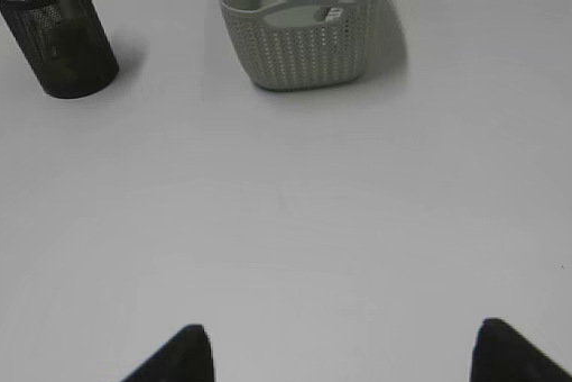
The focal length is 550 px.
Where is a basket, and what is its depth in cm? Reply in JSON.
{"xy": [304, 52], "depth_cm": 49.7}
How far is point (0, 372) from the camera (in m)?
0.37
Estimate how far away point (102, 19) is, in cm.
63.7
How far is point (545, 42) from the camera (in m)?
0.57
